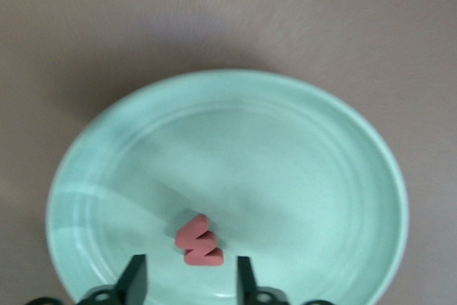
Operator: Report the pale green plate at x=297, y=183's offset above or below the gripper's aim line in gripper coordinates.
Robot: It's 1.8 inches up in the gripper's frame.
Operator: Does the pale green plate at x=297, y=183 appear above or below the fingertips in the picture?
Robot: In the picture, the pale green plate at x=297, y=183 is above the fingertips.
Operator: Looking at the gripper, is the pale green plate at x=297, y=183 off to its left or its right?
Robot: Confirmed: right.
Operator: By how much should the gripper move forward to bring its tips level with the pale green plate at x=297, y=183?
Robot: Around 0.7 inches to go.
